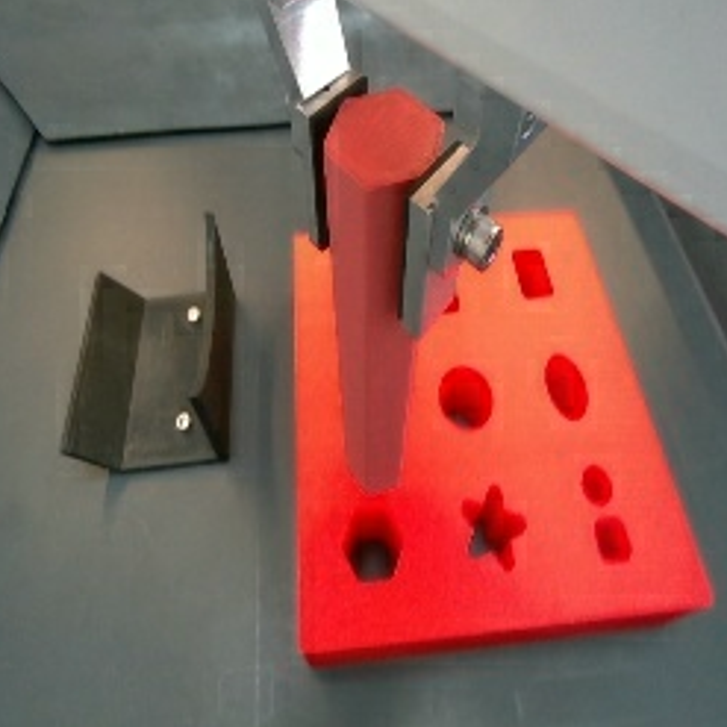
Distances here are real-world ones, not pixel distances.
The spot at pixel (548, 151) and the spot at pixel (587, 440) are 27.8 centimeters apart.
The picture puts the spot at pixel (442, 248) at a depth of 11.6 centimeters.
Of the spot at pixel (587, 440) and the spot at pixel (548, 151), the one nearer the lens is the spot at pixel (587, 440).
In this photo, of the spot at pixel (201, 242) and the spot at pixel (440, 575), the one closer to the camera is the spot at pixel (440, 575).
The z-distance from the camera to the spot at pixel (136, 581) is 30.1 centimeters.
